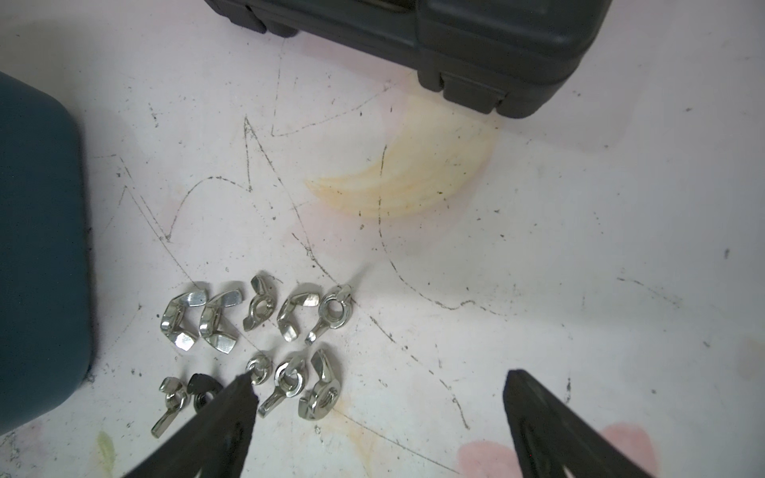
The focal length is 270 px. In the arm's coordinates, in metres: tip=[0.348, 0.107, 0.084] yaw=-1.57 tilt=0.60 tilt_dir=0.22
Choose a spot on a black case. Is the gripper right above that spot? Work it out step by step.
Black case: pixel (498, 52)
Spot straight below the gripper: (396, 337)
Gap right in the picture ≈ 0.048 m
Gap up in the picture ≈ 0.121 m
Picture right, in the arm's axes = (cos(yaw), sin(yaw)) = (cos(-1.57), sin(-1.57)) = (0.001, -1.000)
Picture up, in the arm's axes = (-sin(yaw), cos(yaw)) = (1.000, 0.001)
Move = gap right × picture right + gap up × picture up = 0.048 × (0.001, -1.000) + 0.121 × (1.000, 0.001) = (0.121, -0.048) m
New position = tip + move = (0.348, 0.107) + (0.121, -0.048) = (0.469, 0.059) m
Length of the move = √(0.121² + (-0.048)²) = 0.130 m
Lined up (within 0.02 m)? 0.130 ≥ 0.02, so no
